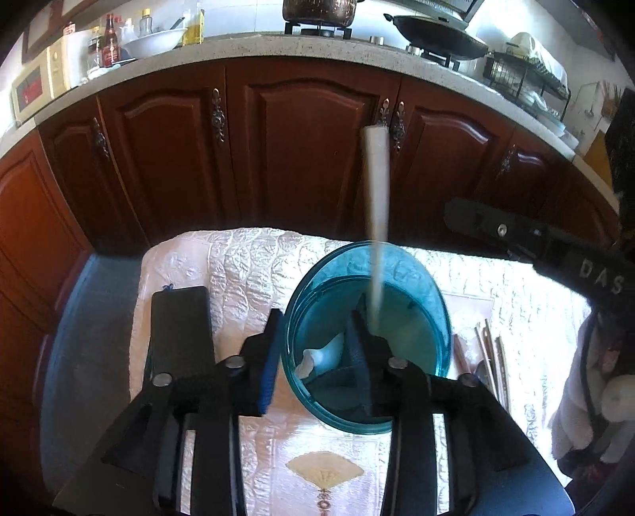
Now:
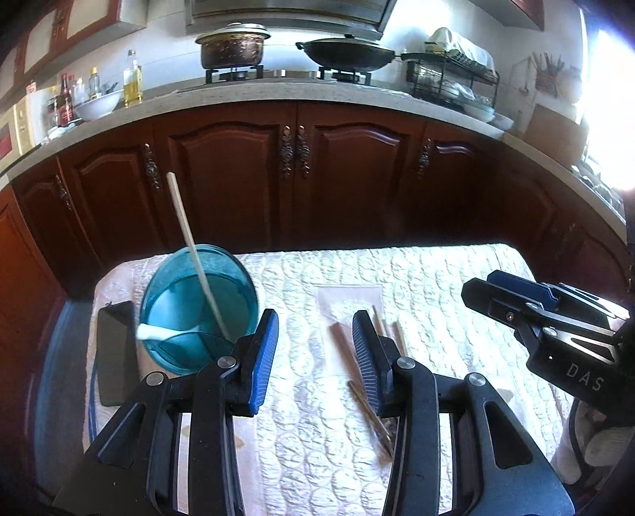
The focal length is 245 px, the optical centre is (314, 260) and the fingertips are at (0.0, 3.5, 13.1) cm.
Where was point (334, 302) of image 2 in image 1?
[455, 312]
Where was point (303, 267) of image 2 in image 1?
[434, 271]
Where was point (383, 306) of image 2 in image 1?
[491, 320]
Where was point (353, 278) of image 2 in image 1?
[474, 288]
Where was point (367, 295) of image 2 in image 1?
[481, 307]
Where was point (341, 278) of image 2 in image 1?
[465, 287]
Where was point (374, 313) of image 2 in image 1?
[485, 327]
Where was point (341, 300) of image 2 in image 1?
[461, 310]
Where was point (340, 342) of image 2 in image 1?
[457, 355]
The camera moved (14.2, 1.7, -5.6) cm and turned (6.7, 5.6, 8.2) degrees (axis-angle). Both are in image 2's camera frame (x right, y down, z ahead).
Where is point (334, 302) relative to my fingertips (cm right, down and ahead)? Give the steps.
Match in image 1: (455, 312)
Lens distortion: too large to triangulate
Depth ≈ 34.8 cm
Right of the camera = (x − centre x) × depth / focal length = (334 − 314) × 34.8 / 245 = 2.8 cm
Down from the camera = (y − centre y) × depth / focal length = (302 − 260) × 34.8 / 245 = 6.0 cm
From the fingertips = (right, down, depth) − fingertips = (2.8, 6.0, 34.8) − (0.0, 3.5, 13.1) = (2.8, 2.5, 21.7) cm
Between the fingers? no
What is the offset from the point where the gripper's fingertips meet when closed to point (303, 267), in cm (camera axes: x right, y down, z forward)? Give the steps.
Match in image 1: (434, 271)
Lens distortion: too large to triangulate
Depth ≈ 35.3 cm
Right of the camera = (x − centre x) × depth / focal length = (303 − 314) × 35.3 / 245 = -1.6 cm
Down from the camera = (y − centre y) × depth / focal length = (267 − 260) × 35.3 / 245 = 1.0 cm
From the fingertips = (right, down, depth) − fingertips = (-1.6, 1.0, 35.3) − (0.0, 3.5, 13.1) = (-1.6, -2.5, 22.2) cm
Between the fingers? no
